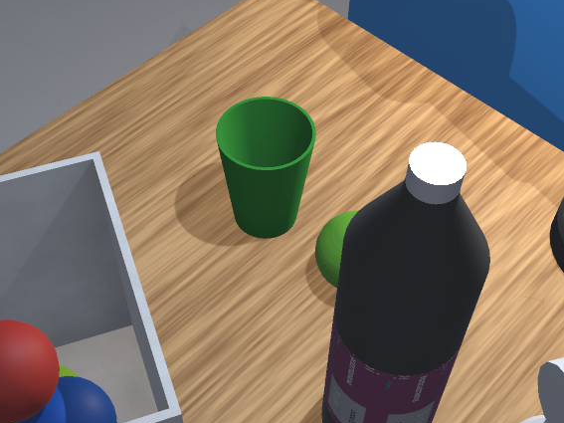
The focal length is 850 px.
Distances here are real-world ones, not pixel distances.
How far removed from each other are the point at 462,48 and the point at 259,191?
50.5 centimetres

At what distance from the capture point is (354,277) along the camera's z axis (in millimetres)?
497

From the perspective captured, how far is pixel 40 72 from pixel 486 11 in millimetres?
1258

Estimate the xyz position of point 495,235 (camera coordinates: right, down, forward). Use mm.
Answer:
(203, 23, 809)

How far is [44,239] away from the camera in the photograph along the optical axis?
0.611 metres

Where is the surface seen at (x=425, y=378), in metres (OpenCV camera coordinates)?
(0.093, 0.108, 0.553)

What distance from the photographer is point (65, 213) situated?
598 mm

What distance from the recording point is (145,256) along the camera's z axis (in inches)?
30.96

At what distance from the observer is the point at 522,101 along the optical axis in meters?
1.098

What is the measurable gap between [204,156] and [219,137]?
14.0 cm

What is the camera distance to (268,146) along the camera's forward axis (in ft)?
2.606

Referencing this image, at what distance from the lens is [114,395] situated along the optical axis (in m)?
0.697

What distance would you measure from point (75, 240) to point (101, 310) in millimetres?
100

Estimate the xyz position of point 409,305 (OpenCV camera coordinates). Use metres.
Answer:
(0.072, 0.053, 0.483)

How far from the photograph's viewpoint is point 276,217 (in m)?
0.771

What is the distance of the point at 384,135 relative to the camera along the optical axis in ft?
2.903

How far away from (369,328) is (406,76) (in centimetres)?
48.5

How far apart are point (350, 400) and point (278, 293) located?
18.3 centimetres
